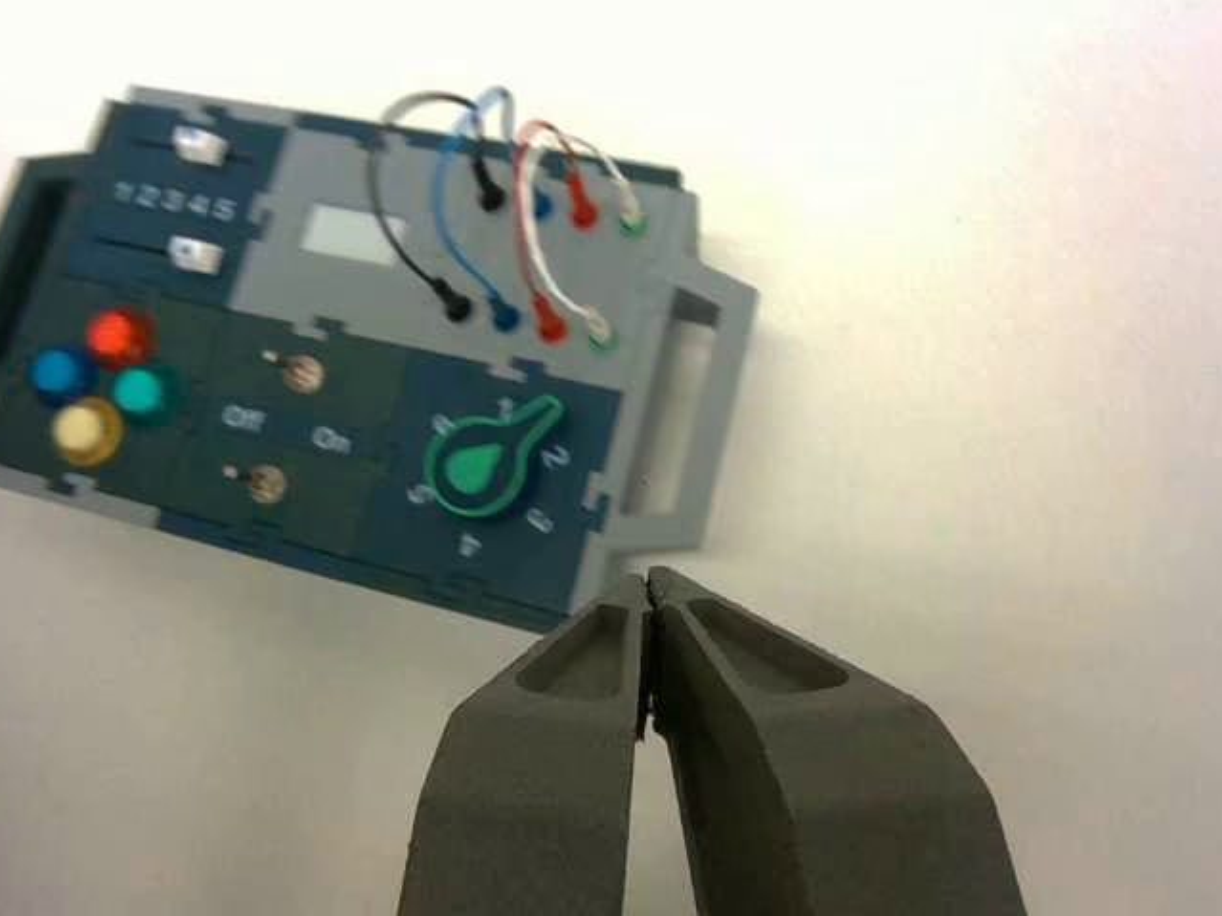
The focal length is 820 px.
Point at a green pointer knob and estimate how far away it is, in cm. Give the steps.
Position in the image: (477, 458)
Edges: (449, 425), (526, 467)
Span in pixels = √((526 − 449)² + (467 − 425)²) = 88 px
True span ≈ 3.8 cm
Depth = focal length × true span ÷ span in pixels = 820 × 3.8 ÷ 88 = 35.4 cm
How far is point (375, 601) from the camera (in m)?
0.444
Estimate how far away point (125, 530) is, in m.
0.472
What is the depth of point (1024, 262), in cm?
43.4
